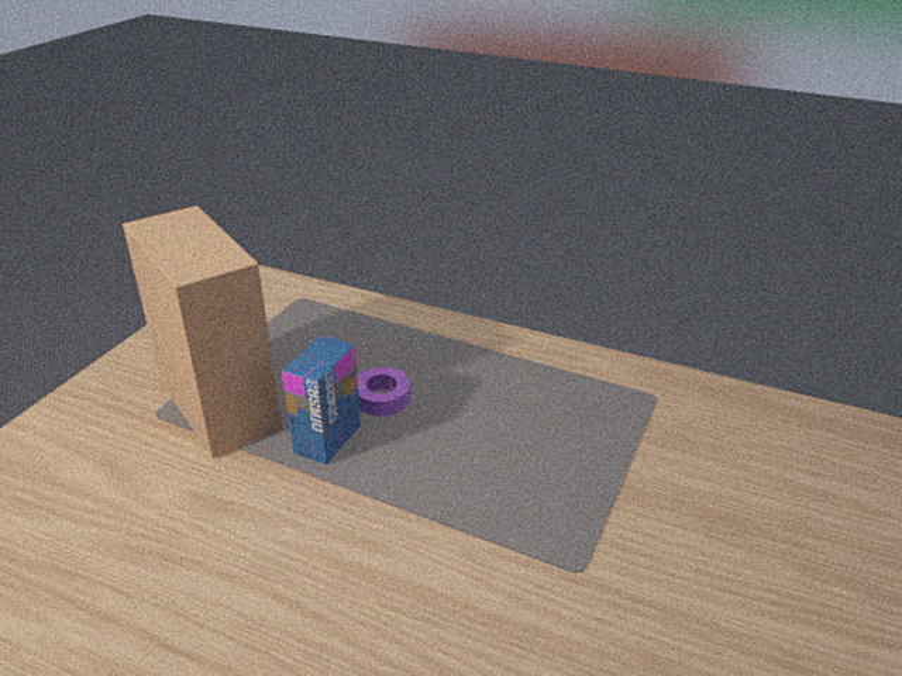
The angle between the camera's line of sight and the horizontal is 34°.
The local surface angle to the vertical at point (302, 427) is 0°.
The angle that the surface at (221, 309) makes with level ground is 90°.
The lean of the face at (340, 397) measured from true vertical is 0°.
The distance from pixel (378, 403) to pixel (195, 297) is 0.216 meters.
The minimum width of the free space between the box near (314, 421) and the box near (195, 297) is 0.029 meters.
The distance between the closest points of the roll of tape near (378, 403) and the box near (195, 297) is 0.078 meters.
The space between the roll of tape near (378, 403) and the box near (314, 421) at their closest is 0.019 meters.
